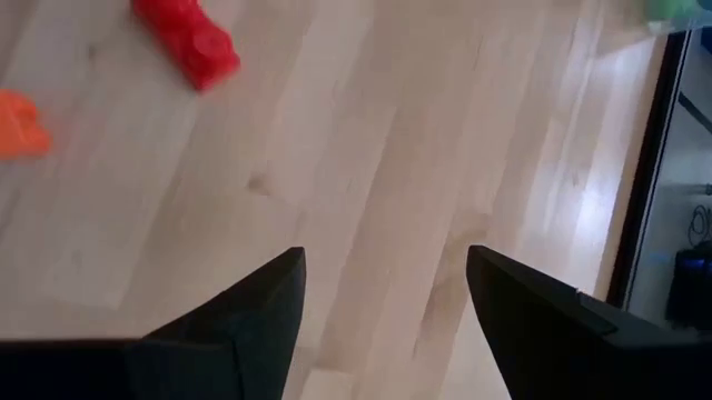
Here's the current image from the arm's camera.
(1) A vertical partition drawn in the image halfway between the orange block at (26, 140) and the red plastic studded block at (196, 42) splits the picture in two. Which part holds the orange block at (26, 140): right or left?
A) right
B) left
Solution: B) left
(2) If a bug swapped left and right in a detector, which object would it wrongly call the right one, the red plastic studded block at (196, 42) or the orange block at (26, 140)?
A) the orange block
B) the red plastic studded block
Solution: A) the orange block
(3) A curtain is raised over the photo from its bottom edge. Which of the red plastic studded block at (196, 42) or the orange block at (26, 140) gets covered first?
A) the red plastic studded block
B) the orange block
Solution: B) the orange block
